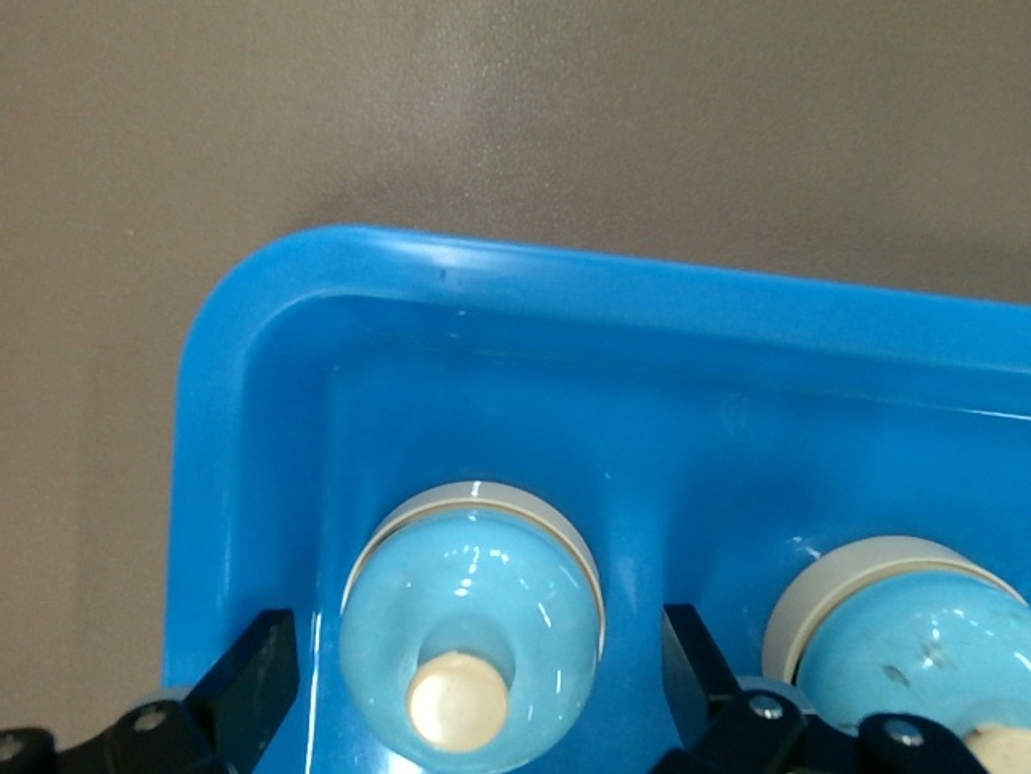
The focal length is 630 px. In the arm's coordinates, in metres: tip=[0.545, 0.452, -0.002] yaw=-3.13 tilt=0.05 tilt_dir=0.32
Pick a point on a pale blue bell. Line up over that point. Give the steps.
Pale blue bell: at (471, 620)
Spot straight below the gripper: (477, 616)
Error right in the image: about 0.003 m
Error up in the image: about 0.021 m
Image right, in the arm's axes = (cos(yaw), sin(yaw)) = (cos(-3.13), sin(-3.13)) = (-1.000, -0.012)
Image up, in the arm's axes = (-sin(yaw), cos(yaw)) = (0.012, -1.000)
Move = error right * image right + error up * image up = 0.003 * (-1.000, -0.012) + 0.021 * (0.012, -1.000) = (-0.003, -0.021) m
New position = tip + move = (0.545, 0.452) + (-0.003, -0.021) = (0.542, 0.431) m
Length of the move = sqrt((-0.003)^2 + (-0.021)^2) = 0.021 m
Lined up before the move (within 0.02 m)? 0.021 >= 0.02, so no
